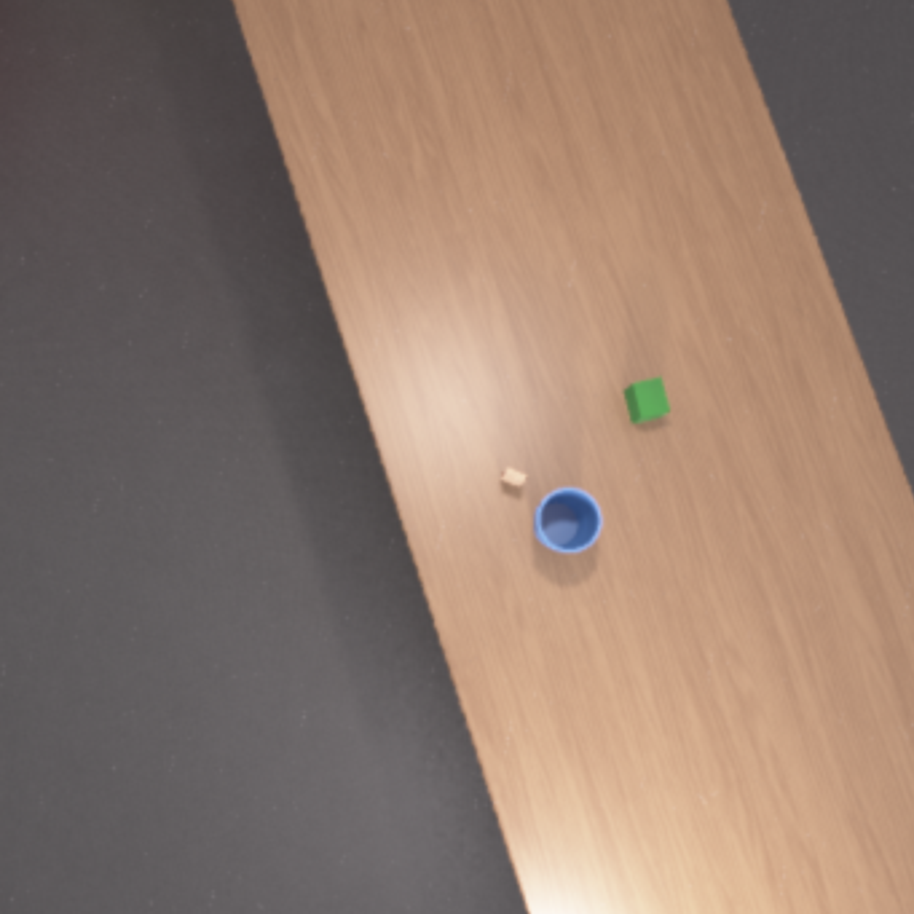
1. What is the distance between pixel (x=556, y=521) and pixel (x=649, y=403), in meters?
Approximately 0.160 metres.
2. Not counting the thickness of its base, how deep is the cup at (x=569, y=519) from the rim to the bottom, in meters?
Approximately 0.085 metres.
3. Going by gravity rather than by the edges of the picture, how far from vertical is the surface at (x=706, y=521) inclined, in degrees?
Approximately 90°.
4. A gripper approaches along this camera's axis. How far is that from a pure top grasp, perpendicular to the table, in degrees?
Approximately 7°.
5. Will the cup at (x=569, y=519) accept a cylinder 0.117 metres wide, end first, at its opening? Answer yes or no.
No.
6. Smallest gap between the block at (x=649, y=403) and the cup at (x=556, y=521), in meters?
Approximately 0.108 metres.
